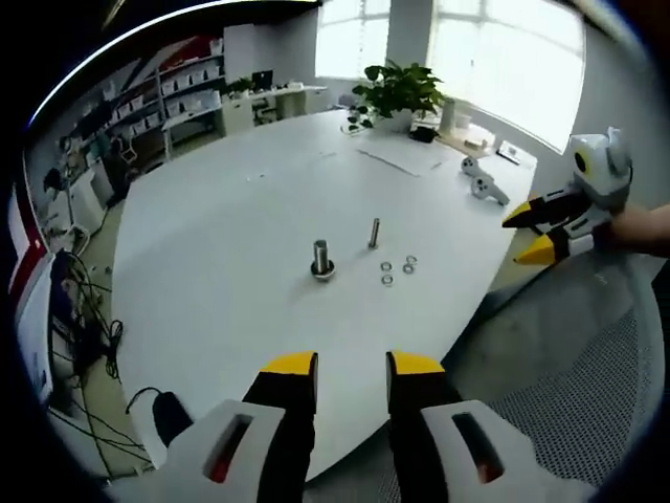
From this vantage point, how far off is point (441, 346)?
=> Approx. 27.3 cm.
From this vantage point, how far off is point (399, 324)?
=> Approx. 29.7 cm.
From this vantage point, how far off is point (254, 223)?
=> Approx. 42.4 cm.
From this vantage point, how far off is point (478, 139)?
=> Approx. 105.0 cm.
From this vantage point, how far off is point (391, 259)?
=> Approx. 37.6 cm.
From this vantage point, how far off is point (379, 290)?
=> Approx. 33.3 cm.
